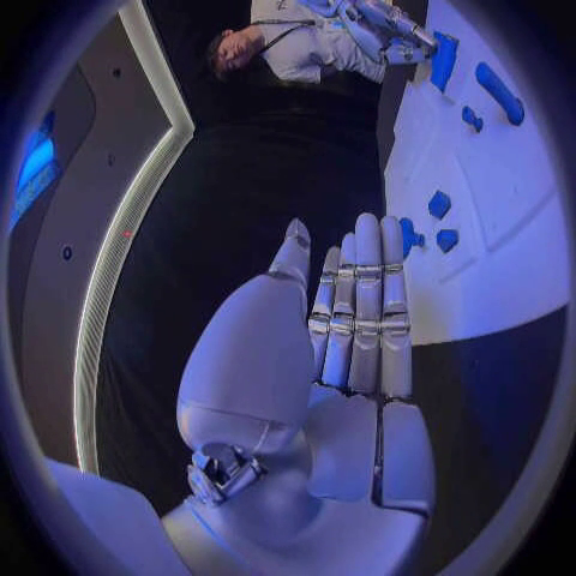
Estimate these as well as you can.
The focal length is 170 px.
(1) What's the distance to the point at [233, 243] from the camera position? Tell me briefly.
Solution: Somewhere near 75.2 cm.
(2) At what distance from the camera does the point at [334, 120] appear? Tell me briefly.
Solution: Estimated at 83.6 cm.
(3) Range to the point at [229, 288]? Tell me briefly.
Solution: Its depth is about 68.9 cm.
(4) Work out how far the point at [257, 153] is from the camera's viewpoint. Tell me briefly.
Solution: I'd say 90.8 cm.
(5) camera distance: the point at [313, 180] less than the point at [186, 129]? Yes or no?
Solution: Yes
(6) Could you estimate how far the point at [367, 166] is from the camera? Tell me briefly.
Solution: 71.1 cm or so.
